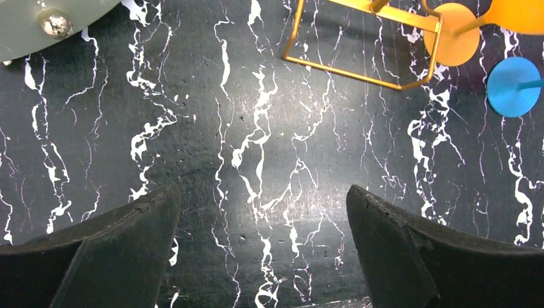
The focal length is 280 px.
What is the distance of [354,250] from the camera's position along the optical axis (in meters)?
0.335

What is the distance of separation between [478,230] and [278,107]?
30.5cm

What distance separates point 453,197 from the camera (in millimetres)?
348

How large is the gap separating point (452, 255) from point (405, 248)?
0.86 inches

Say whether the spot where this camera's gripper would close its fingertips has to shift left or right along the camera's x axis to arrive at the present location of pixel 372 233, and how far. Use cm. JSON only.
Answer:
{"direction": "right", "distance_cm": 4.5}

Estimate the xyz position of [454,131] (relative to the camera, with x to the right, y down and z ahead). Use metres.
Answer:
(0.234, -0.032, 0.343)

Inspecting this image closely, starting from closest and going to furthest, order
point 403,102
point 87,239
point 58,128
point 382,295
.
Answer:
point 87,239, point 382,295, point 58,128, point 403,102

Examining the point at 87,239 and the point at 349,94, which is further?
the point at 349,94

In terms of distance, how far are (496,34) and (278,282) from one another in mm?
407

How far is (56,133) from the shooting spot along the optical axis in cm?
28.6

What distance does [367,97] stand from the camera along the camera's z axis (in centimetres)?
32.6

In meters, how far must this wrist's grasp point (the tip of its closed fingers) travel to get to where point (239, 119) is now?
0.172

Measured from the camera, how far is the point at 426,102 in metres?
0.336

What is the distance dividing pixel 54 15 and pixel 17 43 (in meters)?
0.045

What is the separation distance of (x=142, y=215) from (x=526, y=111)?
462 mm

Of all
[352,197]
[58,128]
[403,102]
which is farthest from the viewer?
[403,102]

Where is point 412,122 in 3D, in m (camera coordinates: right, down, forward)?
(0.177, -0.042, 0.335)

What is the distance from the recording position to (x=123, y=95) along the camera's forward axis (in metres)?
0.292

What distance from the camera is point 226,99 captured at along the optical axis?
1.003 ft

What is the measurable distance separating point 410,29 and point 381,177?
7.08 inches

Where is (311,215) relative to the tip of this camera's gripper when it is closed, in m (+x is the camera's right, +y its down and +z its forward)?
(0.055, 0.052, 0.176)

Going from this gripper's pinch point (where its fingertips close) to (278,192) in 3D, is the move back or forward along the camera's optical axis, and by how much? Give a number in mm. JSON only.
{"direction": "forward", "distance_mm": 170}

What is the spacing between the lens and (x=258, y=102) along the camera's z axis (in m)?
0.310

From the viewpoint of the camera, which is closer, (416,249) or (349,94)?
(416,249)

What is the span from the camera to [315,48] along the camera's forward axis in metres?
0.315

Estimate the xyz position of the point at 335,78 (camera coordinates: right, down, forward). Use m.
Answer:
(0.079, -0.090, 0.320)

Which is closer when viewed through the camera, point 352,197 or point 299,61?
point 352,197
